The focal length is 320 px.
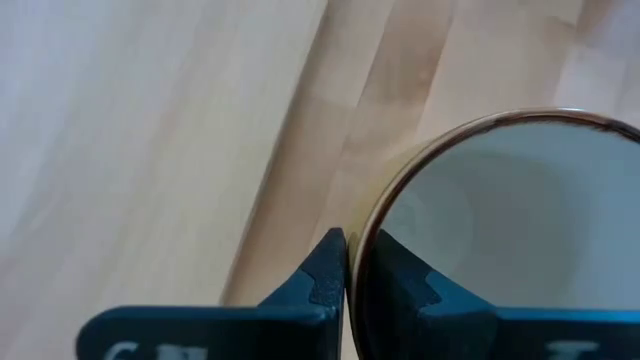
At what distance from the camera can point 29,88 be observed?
18.9 centimetres

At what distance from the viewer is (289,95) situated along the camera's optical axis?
0.196 metres

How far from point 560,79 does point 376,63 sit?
0.144 m

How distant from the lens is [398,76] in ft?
0.800

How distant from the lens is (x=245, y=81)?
19.5 cm

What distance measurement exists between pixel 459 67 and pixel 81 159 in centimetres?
26.4

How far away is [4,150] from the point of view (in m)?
0.186

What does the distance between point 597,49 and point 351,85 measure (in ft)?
0.645

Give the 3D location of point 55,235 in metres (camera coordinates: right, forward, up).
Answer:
(-0.154, 0.185, -0.030)

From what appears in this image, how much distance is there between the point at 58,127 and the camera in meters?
0.188

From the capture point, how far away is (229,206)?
0.191 metres

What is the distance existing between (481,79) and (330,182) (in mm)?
140

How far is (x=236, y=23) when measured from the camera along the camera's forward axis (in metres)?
0.197

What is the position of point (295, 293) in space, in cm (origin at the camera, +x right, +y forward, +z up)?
(-0.5, 6.3, -2.1)

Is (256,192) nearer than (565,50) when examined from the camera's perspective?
Yes

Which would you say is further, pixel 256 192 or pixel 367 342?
pixel 256 192

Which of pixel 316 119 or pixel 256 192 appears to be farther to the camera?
pixel 316 119

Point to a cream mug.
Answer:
[500, 230]
